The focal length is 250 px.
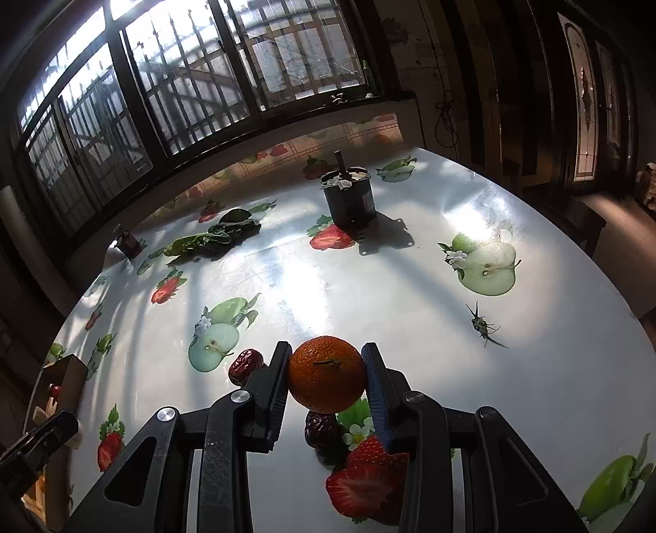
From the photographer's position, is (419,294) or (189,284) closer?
(419,294)

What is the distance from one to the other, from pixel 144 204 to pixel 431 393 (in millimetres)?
1517

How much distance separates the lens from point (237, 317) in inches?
9.32

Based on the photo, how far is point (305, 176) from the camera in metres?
0.489

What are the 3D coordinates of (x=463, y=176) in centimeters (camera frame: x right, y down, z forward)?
(17.2, -13.2, 25.8)

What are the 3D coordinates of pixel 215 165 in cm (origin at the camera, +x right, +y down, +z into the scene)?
(-52.3, -57.1, 104.0)

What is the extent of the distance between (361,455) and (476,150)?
4.424 ft

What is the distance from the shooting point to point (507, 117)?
2.205ft

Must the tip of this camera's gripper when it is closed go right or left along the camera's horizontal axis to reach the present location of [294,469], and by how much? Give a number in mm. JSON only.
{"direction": "left", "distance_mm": 19}

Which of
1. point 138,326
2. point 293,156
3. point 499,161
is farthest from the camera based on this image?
point 499,161

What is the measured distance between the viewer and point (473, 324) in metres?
0.158

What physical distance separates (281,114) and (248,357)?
1233 millimetres

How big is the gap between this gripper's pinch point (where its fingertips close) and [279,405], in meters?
0.049

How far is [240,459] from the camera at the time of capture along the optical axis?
0.172ft

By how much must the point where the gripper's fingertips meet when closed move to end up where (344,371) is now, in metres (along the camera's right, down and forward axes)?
(0.007, 0.000, -0.029)

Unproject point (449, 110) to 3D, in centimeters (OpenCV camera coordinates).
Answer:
(63.3, -86.6, 92.8)

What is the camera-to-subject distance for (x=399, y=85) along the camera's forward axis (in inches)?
34.54

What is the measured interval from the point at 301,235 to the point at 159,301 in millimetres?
227

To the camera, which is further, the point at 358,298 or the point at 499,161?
the point at 499,161

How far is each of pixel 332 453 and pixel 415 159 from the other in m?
0.431

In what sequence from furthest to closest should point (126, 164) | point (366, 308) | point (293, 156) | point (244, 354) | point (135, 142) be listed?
point (126, 164), point (135, 142), point (293, 156), point (366, 308), point (244, 354)

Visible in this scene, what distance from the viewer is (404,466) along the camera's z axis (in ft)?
0.349

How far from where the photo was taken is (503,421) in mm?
57

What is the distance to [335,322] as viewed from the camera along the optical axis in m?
0.199

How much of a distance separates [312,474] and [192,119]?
1485 millimetres

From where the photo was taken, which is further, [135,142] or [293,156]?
[135,142]

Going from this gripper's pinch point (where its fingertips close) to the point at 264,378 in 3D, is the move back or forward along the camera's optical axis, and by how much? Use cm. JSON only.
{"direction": "back", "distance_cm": 3.9}
